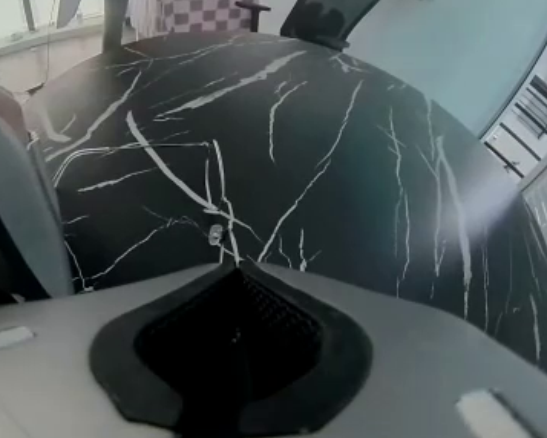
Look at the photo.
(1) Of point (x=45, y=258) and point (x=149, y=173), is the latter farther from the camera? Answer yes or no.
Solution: Yes
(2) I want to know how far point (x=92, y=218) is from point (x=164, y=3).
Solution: Approximately 129.3 centimeters
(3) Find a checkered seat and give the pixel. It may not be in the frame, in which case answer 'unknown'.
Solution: (x=199, y=6)
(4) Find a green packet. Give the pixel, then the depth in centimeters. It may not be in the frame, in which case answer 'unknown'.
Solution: unknown
